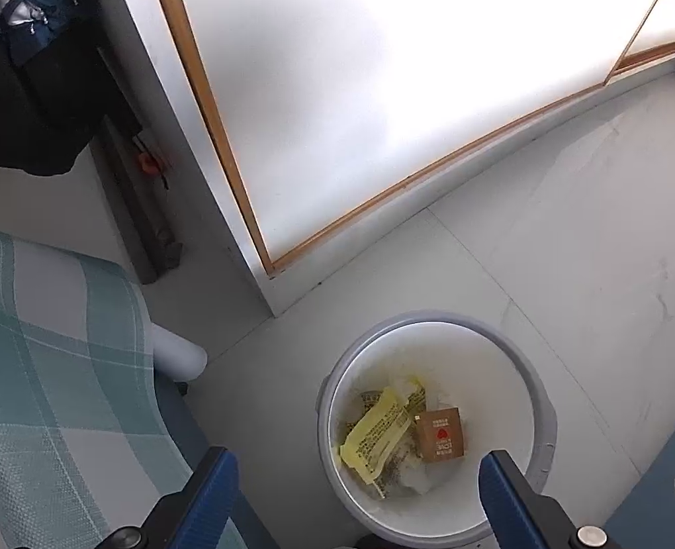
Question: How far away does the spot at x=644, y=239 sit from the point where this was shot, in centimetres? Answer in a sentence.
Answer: It's roughly 61.3 centimeters from the lens.

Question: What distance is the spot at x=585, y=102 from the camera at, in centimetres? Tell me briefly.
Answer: About 69.9 centimeters from the camera.

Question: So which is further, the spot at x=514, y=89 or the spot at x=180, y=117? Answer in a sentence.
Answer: I think the spot at x=514, y=89.

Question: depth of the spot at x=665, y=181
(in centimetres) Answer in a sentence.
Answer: The depth is 67.9 centimeters.

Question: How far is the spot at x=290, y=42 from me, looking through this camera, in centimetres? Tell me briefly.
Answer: Estimated at 23.8 centimeters.

